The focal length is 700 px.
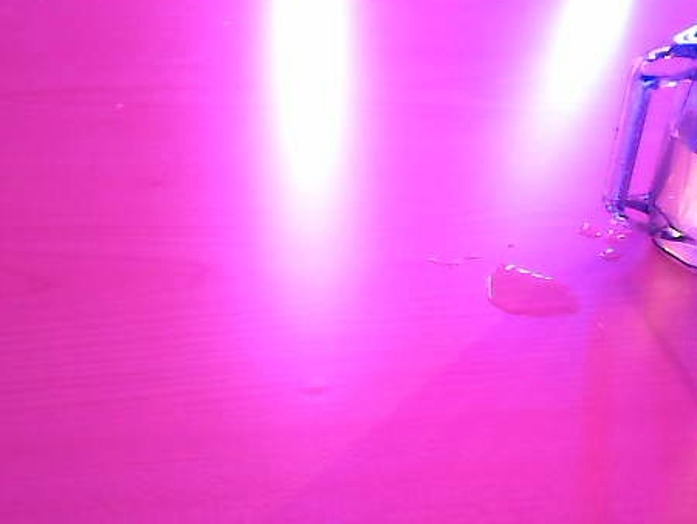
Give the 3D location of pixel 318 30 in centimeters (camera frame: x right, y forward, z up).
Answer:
(-2.4, 57.5, 18.7)

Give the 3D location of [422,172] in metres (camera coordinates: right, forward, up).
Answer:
(0.042, 0.399, 0.051)

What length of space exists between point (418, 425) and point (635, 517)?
78mm

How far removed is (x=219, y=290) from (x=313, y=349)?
0.184 ft

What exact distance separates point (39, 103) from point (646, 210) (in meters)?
0.366

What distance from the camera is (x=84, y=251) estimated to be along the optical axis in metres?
0.335

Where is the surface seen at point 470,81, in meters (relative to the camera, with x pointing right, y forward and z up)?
(0.087, 0.502, 0.129)

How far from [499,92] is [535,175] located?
0.113m

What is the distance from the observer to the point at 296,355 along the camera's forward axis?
0.282 meters

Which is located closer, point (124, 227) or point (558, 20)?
point (124, 227)

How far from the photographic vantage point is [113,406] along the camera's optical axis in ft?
0.856

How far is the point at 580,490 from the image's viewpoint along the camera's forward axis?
233 mm

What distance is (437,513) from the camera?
0.741 ft

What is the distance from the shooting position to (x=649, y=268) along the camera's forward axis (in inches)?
13.01

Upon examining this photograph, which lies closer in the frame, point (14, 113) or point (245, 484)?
point (245, 484)

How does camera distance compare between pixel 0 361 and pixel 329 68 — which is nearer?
pixel 0 361

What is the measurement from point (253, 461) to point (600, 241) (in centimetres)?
20.7

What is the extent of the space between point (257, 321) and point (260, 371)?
0.094ft

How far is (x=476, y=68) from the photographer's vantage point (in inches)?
20.51

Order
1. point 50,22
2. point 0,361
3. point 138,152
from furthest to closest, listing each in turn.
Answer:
point 50,22 > point 138,152 > point 0,361

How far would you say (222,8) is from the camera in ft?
1.999

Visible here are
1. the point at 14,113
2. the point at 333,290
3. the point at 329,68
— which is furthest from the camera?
the point at 329,68

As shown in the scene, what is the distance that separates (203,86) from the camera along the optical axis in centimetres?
48.3
